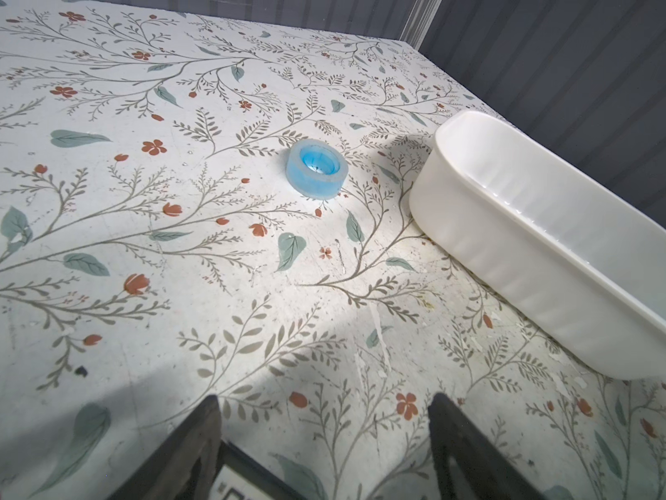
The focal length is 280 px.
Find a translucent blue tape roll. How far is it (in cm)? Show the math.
Position in the image: (311, 157)
Endpoints: (289, 156), (342, 183)
Size in the image = sqrt((342 - 289)^2 + (183 - 156)^2) = 59 px
True size ≈ 4.8 cm
Depth = focal length * true size / size in the image = 280 * 4.8 / 59 = 22.8 cm
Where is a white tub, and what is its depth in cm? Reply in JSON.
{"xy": [580, 261], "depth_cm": 18.0}
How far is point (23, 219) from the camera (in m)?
0.15
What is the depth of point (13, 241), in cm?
14.2
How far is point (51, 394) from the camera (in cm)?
11.4
